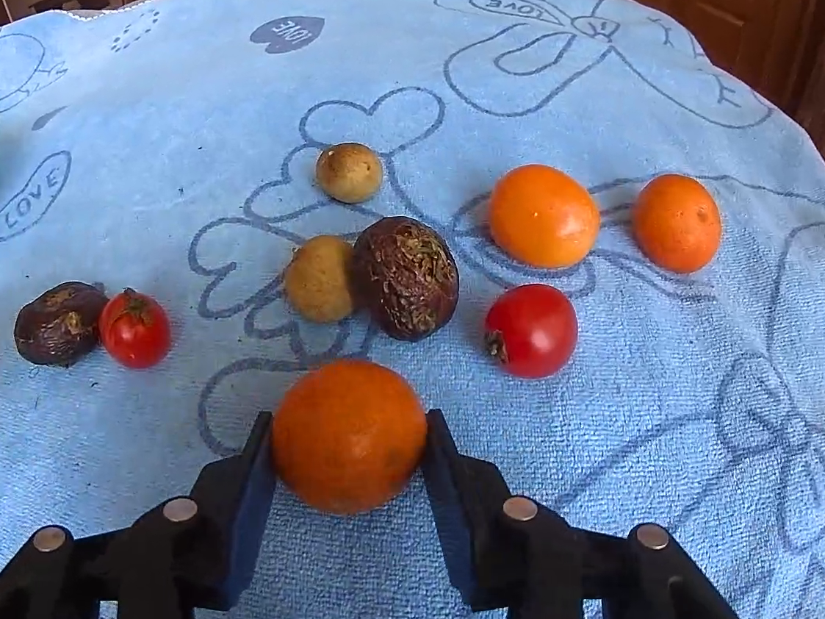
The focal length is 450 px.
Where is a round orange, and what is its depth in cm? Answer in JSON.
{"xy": [349, 441], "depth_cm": 9.8}
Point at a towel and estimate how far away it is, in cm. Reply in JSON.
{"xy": [685, 485], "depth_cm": 10.1}
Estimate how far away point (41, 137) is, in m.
0.28
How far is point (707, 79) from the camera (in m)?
0.22
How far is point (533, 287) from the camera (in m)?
0.13
